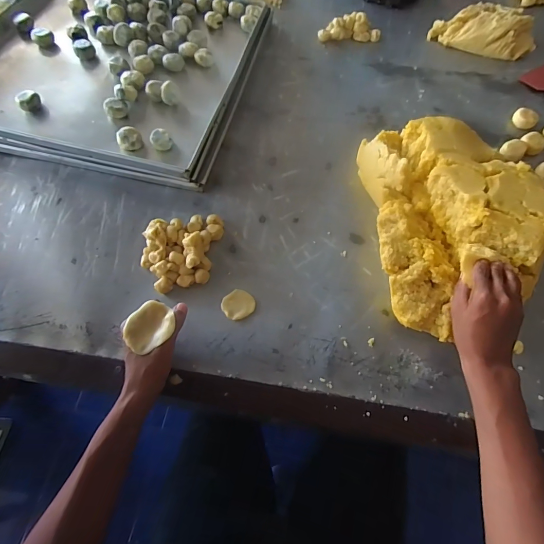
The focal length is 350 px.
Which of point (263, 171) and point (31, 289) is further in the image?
point (263, 171)

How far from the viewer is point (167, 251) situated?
0.536 meters

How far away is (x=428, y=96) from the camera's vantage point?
0.681 m

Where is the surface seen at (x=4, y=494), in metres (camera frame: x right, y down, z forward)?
(-0.849, 0.707, 1.103)

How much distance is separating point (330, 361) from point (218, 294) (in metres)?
0.191

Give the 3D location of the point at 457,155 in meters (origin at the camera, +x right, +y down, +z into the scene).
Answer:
(0.268, -0.169, 0.502)

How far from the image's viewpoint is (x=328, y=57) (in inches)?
28.94

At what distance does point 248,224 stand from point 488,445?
43.0 centimetres

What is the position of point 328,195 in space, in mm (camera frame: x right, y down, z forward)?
(97, -132, 600)

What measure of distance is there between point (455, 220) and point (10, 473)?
4.759 feet

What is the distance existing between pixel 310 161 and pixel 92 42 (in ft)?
1.673

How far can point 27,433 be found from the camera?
1.128 m

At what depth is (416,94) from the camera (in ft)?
2.241

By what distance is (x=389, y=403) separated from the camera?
1.482 feet

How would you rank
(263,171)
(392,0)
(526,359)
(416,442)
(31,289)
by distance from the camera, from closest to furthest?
(416,442) < (526,359) < (31,289) < (263,171) < (392,0)

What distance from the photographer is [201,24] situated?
764 millimetres

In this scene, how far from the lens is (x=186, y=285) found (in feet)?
1.727

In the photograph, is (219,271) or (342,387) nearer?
(342,387)

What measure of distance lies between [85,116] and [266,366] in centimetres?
53.7

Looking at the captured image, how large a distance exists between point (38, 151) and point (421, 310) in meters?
0.669

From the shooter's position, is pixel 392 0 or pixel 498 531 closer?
pixel 498 531

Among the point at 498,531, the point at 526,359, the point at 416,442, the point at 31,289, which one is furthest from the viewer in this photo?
the point at 31,289

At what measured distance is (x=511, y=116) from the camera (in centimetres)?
64.6
